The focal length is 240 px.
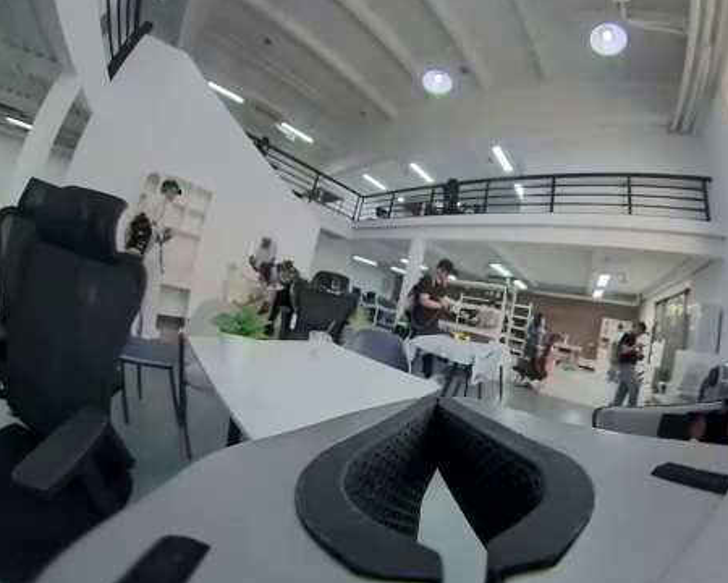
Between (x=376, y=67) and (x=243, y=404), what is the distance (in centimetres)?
685.1

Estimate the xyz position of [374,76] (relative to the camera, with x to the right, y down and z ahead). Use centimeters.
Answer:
(-3.8, -526.8, 489.1)

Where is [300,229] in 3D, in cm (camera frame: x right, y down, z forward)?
(-113.9, -107.2, 429.1)

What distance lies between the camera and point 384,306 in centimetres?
864.1

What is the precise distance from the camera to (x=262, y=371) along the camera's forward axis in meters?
0.765

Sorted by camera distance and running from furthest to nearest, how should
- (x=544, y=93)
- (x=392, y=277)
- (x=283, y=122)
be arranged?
(x=392, y=277) > (x=283, y=122) > (x=544, y=93)

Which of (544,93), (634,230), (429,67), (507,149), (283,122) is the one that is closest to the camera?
(634,230)

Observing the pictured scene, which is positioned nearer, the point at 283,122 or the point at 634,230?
the point at 634,230

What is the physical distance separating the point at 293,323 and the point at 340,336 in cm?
42.2

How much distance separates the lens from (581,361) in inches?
218.04

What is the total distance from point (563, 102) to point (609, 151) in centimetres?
140.0

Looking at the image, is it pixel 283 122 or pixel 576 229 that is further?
pixel 283 122

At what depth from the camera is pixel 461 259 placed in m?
6.031

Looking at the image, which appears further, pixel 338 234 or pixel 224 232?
pixel 338 234

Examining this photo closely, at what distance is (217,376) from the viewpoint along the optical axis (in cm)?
63.7

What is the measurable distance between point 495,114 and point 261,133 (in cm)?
689.0

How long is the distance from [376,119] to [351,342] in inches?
282.73

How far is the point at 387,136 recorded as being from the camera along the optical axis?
624.7 centimetres

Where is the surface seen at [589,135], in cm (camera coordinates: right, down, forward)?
(390.8, -289.3, 269.2)

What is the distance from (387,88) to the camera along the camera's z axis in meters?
5.137

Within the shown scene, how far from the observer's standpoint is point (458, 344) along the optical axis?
2.092m

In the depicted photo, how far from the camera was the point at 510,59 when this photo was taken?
10.117ft

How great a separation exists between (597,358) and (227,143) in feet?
33.329
